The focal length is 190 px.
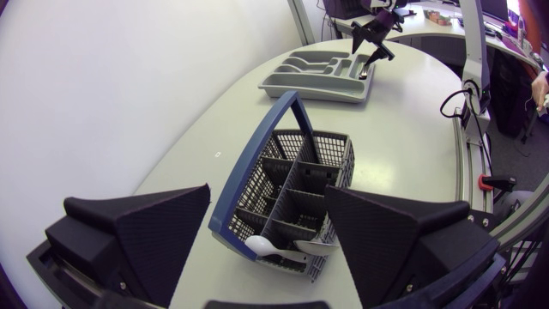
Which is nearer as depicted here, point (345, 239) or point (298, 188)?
point (345, 239)

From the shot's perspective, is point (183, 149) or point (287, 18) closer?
point (183, 149)

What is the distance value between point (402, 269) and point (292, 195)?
0.812ft

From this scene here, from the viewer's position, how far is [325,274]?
0.255 metres

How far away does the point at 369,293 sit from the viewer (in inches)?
1.93

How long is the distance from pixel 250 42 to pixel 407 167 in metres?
0.925

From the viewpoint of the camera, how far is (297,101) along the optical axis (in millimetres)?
270

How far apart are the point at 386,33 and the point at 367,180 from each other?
0.405 metres

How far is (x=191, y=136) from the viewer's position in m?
0.701

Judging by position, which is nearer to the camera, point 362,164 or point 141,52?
point 362,164

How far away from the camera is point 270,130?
21.7 centimetres

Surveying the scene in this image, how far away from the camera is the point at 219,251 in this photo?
1.148 feet

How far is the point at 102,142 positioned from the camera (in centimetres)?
49.3

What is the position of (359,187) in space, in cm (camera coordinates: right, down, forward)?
(18.2, 9.3, 34.1)

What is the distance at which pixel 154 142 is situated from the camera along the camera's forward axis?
0.663 meters

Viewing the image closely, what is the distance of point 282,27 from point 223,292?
1.338m

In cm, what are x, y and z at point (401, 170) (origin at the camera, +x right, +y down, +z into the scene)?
(27.3, 6.1, 32.4)

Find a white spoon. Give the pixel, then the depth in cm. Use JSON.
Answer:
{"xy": [274, 249], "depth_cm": 22.9}
